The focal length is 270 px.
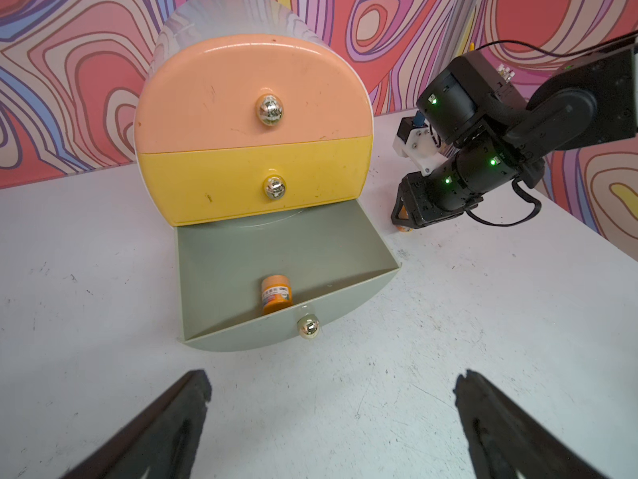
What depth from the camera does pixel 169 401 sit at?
8.2 cm

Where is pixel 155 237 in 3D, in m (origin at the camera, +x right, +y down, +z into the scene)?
(-0.234, -0.003, 0.394)

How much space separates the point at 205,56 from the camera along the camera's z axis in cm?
19.4

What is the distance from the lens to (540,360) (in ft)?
1.066

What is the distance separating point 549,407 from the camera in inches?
11.52

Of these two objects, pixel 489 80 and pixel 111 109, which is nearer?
pixel 489 80

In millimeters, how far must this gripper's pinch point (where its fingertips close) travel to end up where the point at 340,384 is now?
221

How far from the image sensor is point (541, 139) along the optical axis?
22.6cm

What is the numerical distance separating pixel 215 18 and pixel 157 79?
0.075 metres

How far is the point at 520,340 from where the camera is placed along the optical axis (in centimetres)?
33.9

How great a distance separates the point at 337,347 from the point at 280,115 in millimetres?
242

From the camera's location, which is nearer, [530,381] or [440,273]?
[530,381]

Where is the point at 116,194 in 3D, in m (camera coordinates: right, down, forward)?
(-0.321, -0.067, 0.439)

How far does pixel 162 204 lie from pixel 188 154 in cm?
5.9

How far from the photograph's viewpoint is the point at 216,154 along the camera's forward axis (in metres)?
0.240

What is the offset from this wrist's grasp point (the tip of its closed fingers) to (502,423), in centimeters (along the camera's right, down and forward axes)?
(4.5, -0.2, -2.5)

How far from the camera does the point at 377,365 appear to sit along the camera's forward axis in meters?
0.308

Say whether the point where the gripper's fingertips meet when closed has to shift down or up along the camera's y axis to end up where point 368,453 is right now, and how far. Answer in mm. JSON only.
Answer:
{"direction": "down", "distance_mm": 143}

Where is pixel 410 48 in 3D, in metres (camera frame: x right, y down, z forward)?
(0.230, -0.449, 0.657)

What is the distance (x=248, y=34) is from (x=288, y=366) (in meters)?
0.293

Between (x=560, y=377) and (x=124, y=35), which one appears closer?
(x=560, y=377)

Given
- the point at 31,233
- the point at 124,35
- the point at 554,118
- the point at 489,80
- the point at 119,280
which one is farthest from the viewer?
the point at 124,35

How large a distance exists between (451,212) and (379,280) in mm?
148

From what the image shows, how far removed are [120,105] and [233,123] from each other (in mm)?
370

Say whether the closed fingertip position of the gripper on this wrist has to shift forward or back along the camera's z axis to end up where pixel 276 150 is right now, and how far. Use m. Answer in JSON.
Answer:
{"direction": "forward", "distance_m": 0.158}

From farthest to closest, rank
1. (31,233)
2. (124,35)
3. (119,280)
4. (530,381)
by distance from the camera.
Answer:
(124,35)
(31,233)
(119,280)
(530,381)

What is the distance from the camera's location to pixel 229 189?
0.268 m
